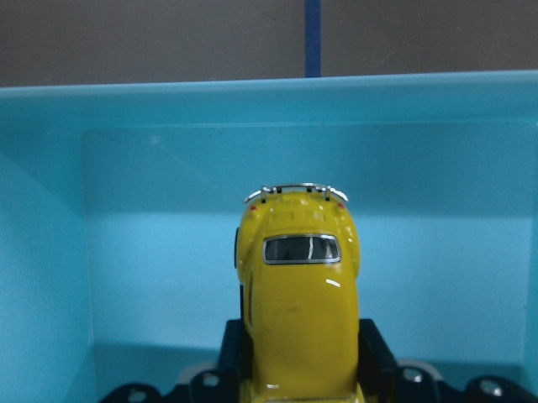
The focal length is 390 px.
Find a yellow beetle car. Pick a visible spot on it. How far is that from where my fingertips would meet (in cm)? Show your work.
Where the fingertips would meet: pixel (299, 342), depth ≈ 16.0 cm
Yellow beetle car: pixel (298, 255), depth ≈ 12.7 cm
Forward = object depth − fingertip depth = 12.7 − 16.0 = -3.3 cm
Right of the fingertips ≈ -0.3 cm
Down from the fingertips ≈ -4.0 cm
Straight-line distance = √(forward² + right² + down²) = √((-3.3)² + (-0.3)² + (-4.0)²) = 5.2 cm
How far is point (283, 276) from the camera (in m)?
0.125
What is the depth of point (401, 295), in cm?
25.8
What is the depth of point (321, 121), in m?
0.246
